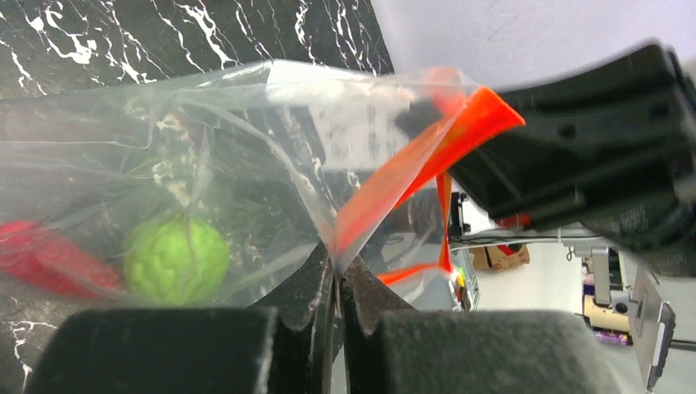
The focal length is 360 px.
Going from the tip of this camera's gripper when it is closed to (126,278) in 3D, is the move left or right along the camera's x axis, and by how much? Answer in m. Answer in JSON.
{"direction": "left", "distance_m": 0.159}

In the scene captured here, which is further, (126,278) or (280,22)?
(280,22)

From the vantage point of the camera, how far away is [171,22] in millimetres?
337

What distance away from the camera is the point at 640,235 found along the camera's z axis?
197 mm

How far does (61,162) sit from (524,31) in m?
0.683

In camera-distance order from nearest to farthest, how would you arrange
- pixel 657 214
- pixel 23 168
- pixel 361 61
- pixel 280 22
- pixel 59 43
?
pixel 657 214 → pixel 23 168 → pixel 59 43 → pixel 280 22 → pixel 361 61

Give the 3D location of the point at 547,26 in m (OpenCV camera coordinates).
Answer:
(0.346, -0.293, 0.590)

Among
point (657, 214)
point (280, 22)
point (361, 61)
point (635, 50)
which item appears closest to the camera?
point (635, 50)

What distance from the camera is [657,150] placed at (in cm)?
14.8

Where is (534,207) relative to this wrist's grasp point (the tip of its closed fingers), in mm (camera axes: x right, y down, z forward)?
(106, -15, 40)

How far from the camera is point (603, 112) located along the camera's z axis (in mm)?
157

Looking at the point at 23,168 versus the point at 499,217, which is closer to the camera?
the point at 499,217

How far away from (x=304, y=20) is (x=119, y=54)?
277 mm

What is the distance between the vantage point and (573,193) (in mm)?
175

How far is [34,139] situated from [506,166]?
1.025ft

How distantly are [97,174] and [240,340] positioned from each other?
30.2 cm

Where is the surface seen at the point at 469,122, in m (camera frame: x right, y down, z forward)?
(0.063, -0.038, 0.174)

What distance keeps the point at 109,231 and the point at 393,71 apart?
0.596m

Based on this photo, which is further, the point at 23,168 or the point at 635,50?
the point at 23,168

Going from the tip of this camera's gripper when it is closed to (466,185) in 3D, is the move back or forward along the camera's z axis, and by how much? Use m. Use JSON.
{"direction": "forward", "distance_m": 0.057}

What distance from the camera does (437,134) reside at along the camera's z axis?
180 millimetres

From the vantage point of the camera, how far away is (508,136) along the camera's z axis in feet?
0.579

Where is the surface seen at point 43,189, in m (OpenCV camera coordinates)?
(-0.213, -0.008, 0.250)

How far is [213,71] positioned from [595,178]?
1.146 feet

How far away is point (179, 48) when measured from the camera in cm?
34.1

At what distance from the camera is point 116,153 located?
0.281 metres

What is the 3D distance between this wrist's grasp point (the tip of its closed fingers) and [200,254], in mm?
156
